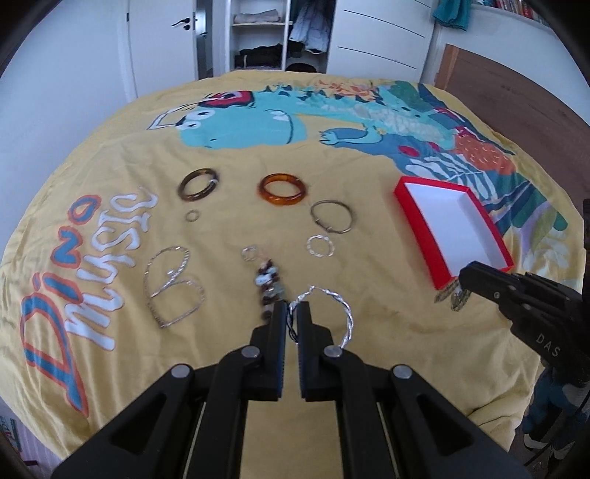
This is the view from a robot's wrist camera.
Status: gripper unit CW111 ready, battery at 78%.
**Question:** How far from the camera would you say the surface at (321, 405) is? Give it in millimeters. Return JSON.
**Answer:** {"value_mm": 182}

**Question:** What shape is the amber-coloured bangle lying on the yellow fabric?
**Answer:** A round ring

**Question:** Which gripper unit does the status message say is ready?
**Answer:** The status message says gripper unit CW111 is ready.

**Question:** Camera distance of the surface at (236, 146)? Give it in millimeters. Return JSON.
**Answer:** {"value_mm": 431}

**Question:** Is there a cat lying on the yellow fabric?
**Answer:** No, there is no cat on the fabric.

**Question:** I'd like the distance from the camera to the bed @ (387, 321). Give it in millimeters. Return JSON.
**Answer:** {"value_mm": 241}

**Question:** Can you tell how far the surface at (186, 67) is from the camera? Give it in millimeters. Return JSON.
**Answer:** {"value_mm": 1187}

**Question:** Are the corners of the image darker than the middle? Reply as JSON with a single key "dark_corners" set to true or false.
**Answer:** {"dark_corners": true}

